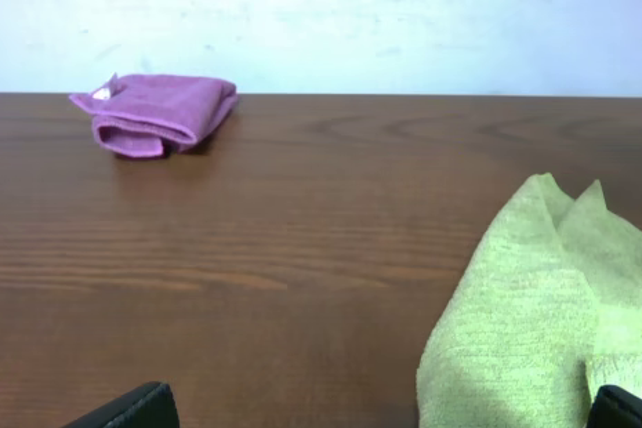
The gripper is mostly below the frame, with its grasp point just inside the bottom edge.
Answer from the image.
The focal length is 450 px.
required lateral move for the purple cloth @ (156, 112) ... left
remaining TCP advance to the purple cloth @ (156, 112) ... 14.9 inches
